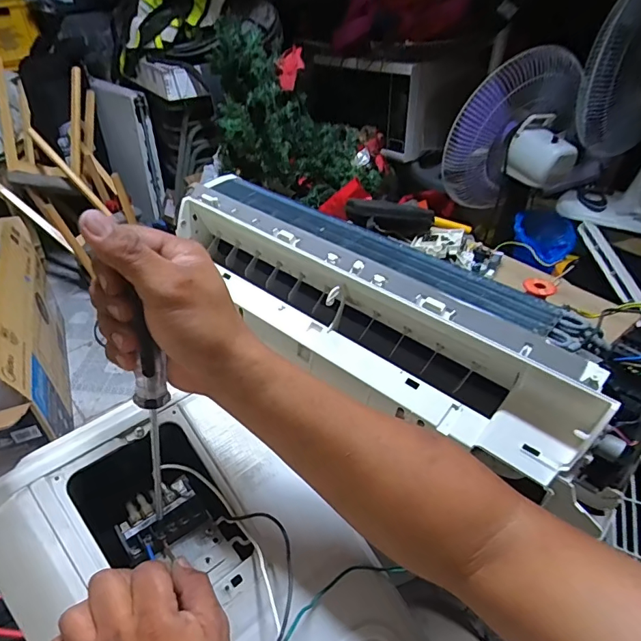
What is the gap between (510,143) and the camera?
1.329m

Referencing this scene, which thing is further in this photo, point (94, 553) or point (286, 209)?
point (286, 209)

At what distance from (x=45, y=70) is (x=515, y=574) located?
2.530 metres

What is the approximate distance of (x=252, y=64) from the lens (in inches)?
53.30

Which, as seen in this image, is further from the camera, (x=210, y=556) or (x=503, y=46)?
(x=503, y=46)

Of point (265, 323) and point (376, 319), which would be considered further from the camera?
point (265, 323)

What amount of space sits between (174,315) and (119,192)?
1839mm

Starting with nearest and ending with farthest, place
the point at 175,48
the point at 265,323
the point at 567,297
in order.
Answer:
the point at 265,323 < the point at 567,297 < the point at 175,48

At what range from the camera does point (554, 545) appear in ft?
0.926

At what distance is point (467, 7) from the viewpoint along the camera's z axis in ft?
4.515

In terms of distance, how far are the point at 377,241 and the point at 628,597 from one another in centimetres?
52.6

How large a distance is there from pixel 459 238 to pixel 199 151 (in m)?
1.438

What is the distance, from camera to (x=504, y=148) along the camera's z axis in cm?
134.8

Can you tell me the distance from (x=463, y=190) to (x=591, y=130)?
1.075ft

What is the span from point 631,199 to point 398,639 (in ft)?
4.529

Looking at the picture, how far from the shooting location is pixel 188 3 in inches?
73.41

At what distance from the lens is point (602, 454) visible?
451mm

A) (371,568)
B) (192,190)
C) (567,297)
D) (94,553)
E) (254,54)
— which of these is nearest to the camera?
(94,553)

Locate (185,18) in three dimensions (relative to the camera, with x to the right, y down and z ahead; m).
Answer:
(-0.525, -1.137, 1.825)

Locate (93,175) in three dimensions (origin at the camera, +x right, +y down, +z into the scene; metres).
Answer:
(-1.024, -0.636, 2.026)

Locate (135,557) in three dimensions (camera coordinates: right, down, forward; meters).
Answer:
(-0.155, 0.199, 0.344)

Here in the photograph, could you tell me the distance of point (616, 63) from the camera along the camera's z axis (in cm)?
117.3

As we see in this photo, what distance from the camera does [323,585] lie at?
14.73 inches
